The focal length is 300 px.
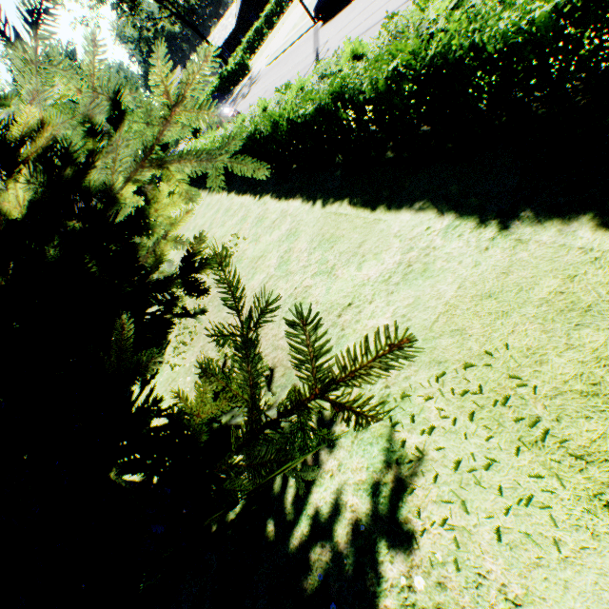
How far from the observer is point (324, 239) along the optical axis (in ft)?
20.8

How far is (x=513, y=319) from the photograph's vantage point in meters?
3.07

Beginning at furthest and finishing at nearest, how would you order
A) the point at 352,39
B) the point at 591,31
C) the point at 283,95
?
the point at 352,39 > the point at 283,95 > the point at 591,31

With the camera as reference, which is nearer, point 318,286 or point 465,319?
point 465,319

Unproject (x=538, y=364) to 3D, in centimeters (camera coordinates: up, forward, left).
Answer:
(-54, 274, -210)

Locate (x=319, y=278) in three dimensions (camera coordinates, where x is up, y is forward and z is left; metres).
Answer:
(0.50, 5.78, -0.28)

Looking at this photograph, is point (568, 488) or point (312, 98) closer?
point (568, 488)

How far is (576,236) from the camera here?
3.04 m

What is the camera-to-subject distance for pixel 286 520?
3.72m

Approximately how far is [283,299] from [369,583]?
14.9 ft

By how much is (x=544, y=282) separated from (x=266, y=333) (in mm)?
4461

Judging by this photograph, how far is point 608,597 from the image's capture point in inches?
74.8

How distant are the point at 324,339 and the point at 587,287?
10.4 feet

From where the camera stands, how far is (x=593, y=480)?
2.18 metres

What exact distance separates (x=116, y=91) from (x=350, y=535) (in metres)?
4.86

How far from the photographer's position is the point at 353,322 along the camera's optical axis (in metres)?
4.59

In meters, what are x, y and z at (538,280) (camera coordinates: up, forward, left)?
(0.25, 3.09, -2.37)

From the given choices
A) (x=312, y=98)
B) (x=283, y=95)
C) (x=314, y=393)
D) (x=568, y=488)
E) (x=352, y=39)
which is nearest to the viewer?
(x=314, y=393)

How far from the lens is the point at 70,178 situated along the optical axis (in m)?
2.92

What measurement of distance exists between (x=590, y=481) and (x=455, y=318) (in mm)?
1750

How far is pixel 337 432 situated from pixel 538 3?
473 cm

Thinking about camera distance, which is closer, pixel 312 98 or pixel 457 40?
pixel 457 40

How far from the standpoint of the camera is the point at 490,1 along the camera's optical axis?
9.96 feet
